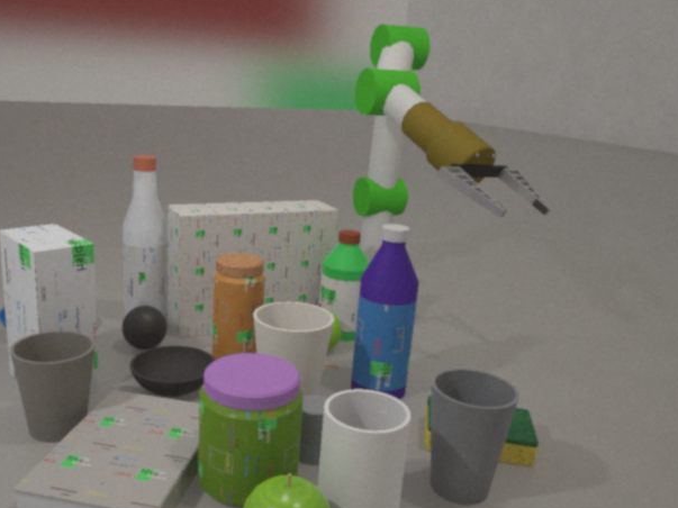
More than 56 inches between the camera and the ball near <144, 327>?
No.
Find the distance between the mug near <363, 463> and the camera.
I'd estimate 19.6 inches.
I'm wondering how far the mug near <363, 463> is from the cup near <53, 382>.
It comes to 11.7 inches.
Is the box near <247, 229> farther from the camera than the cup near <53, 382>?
Yes.
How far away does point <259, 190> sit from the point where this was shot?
76.3 inches from the camera.
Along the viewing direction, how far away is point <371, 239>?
Estimated at 45.1 inches.
